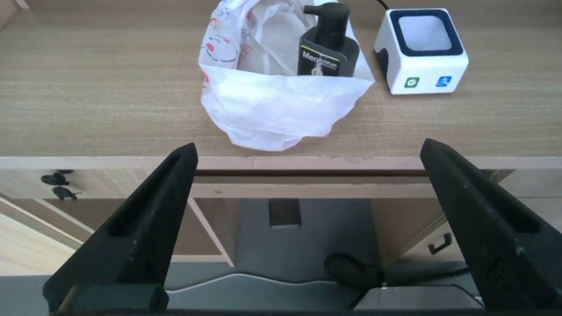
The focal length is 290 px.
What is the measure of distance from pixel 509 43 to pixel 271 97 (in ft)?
1.507

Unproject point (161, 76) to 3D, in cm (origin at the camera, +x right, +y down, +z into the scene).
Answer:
(-18.1, -13.4, 42.8)

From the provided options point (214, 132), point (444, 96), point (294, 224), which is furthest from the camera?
point (294, 224)

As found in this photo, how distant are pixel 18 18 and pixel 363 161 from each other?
0.636m

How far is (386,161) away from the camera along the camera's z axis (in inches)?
14.33

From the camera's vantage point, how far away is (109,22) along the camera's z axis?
19.70 inches

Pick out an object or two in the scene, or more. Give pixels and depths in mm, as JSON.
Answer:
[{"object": "shopping bag", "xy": [262, 111], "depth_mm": 317}]

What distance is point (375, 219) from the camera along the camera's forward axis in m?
1.030

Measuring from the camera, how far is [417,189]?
474 mm

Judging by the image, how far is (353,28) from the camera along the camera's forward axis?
505mm

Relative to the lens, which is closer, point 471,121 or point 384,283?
point 471,121

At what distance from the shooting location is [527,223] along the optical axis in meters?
0.083

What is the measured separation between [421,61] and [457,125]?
100mm

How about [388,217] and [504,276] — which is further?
[388,217]

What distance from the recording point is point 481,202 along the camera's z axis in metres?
0.089

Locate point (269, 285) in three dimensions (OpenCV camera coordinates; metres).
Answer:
(-0.043, 0.387, 0.937)

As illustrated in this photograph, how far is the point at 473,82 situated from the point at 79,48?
2.045 feet

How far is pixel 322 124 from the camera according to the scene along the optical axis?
0.348m
